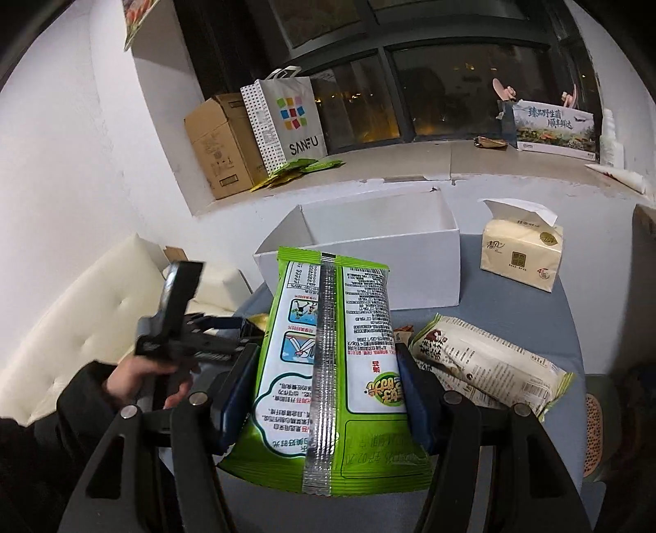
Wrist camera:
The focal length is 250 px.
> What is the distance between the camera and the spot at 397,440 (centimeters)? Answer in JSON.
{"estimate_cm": 7.7}
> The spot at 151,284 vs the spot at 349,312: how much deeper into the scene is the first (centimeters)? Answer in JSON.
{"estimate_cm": 97.3}
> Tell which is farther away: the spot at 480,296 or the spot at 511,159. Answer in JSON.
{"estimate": "spot at 511,159"}
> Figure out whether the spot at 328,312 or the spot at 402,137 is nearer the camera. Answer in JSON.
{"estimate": "spot at 328,312"}
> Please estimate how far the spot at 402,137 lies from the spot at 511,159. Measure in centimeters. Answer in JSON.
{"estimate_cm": 53.2}
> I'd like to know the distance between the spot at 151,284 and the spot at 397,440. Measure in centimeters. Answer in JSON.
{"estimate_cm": 137.9}
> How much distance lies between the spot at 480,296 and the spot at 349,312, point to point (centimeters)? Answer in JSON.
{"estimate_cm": 28.7}
